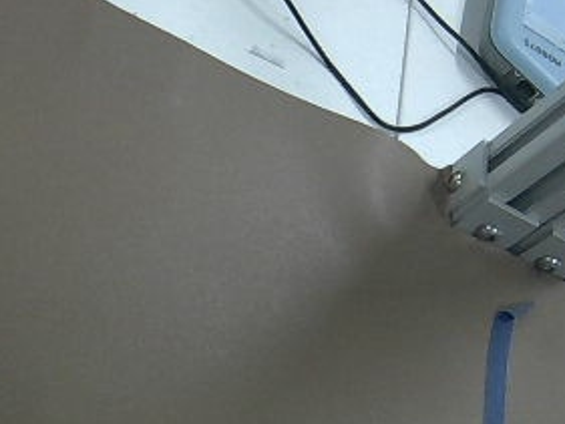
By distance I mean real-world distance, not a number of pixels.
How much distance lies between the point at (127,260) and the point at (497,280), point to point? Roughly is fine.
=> I'd say 17cm.
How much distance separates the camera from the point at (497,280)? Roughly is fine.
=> About 41cm.
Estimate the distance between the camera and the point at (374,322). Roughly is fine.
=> The depth is 36cm.
